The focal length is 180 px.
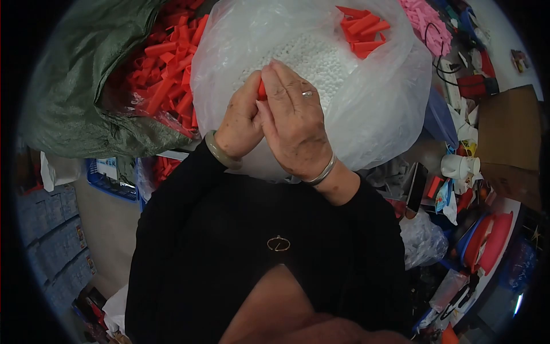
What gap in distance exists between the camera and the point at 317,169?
21.6 cm

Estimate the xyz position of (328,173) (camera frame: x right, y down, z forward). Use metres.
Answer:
(0.059, 0.002, 0.228)

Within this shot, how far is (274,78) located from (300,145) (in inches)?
3.18

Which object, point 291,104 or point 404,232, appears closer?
point 291,104

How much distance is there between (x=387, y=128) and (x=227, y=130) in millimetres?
284

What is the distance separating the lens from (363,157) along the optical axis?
316 millimetres

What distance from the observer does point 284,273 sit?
0.17 metres

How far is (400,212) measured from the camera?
24.16 inches

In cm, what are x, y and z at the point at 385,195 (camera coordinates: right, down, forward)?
(29.6, 6.8, 45.1)

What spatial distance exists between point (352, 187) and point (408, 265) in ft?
2.64

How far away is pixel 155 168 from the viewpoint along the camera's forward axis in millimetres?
764

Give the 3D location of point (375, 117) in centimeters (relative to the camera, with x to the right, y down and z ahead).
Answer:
(17.4, -10.3, 29.1)

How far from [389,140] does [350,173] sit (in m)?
0.13

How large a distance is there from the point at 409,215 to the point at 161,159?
3.953 feet

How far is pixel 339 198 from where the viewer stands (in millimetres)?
242

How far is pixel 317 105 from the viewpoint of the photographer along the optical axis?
194mm

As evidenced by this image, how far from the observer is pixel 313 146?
19.6 cm

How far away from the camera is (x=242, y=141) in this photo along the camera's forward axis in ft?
0.71

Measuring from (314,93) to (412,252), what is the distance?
0.94 meters

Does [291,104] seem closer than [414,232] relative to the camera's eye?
Yes
